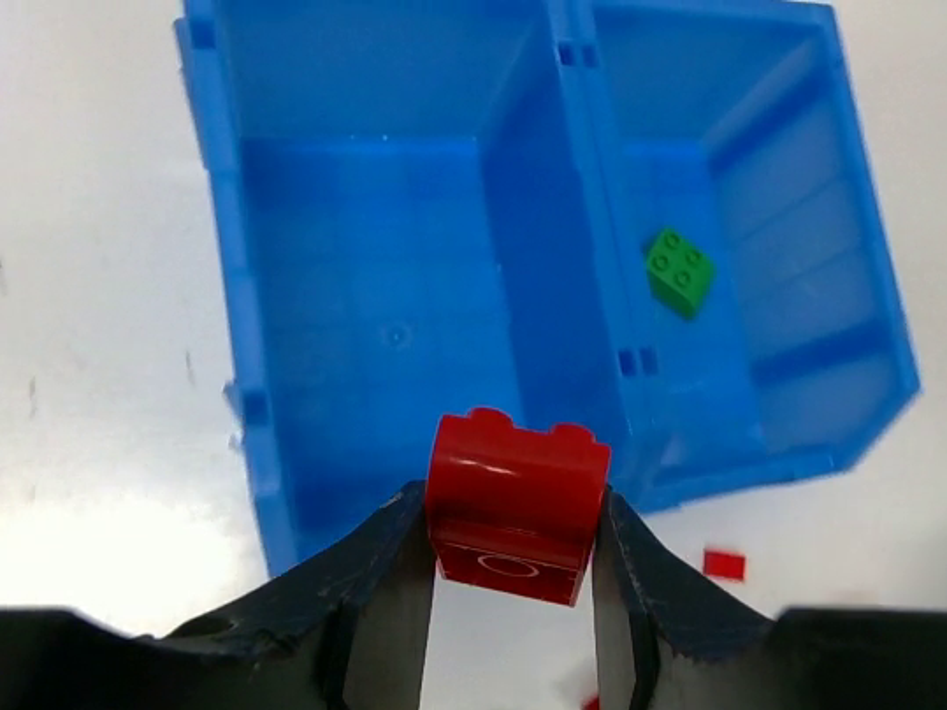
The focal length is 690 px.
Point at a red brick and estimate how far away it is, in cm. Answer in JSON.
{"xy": [517, 503], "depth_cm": 12.8}
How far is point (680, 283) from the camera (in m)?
0.399
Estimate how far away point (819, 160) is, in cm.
35.9
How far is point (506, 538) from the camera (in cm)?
12.9
